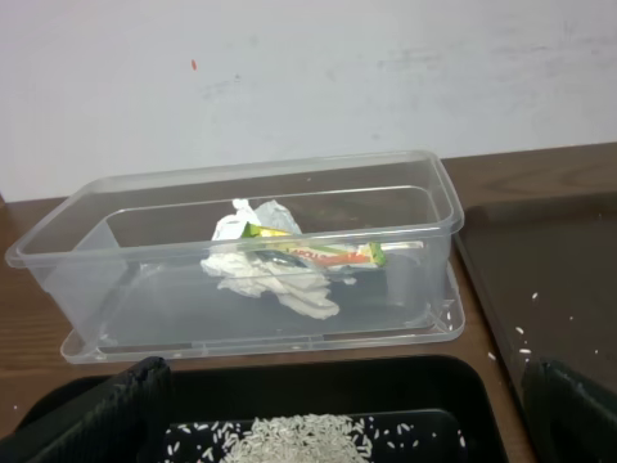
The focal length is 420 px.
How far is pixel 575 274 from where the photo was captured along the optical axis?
0.34 m

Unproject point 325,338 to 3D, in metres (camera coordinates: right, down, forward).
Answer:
(0.014, 0.083, 0.323)

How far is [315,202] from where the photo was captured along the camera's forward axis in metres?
0.39

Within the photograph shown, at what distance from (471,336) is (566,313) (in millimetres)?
79

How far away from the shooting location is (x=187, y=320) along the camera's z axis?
1.063 feet

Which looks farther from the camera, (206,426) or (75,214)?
(75,214)

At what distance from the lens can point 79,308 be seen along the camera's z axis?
0.33m

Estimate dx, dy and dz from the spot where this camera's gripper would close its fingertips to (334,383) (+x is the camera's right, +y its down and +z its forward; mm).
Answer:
(9, 62, 167)

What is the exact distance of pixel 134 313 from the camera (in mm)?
325

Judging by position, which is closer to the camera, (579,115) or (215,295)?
(215,295)

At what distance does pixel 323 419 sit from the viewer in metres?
0.27

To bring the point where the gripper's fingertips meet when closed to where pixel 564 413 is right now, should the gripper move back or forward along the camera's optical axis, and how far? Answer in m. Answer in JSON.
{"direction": "back", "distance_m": 0.022}

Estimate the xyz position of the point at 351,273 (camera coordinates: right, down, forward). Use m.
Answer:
(0.030, 0.029, 0.285)

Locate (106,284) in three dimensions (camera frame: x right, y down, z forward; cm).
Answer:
(-14.2, 3.8, 30.7)

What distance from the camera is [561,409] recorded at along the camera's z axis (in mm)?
74

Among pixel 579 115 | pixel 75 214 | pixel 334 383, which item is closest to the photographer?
pixel 334 383

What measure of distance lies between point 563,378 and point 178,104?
0.59m

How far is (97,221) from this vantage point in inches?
15.77

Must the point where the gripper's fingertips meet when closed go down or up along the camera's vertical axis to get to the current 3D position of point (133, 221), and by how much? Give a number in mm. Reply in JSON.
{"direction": "up", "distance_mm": 43}

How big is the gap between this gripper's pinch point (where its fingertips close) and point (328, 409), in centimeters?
19.2

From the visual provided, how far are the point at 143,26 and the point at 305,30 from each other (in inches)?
7.95

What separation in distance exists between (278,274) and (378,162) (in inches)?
5.73

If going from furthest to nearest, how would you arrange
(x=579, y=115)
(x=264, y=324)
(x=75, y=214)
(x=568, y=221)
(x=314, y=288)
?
(x=579, y=115) → (x=568, y=221) → (x=75, y=214) → (x=264, y=324) → (x=314, y=288)

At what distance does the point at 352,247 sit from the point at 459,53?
38.4cm

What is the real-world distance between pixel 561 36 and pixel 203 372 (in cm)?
56.4

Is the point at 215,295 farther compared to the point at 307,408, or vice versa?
the point at 215,295

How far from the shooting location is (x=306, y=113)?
22.70 inches
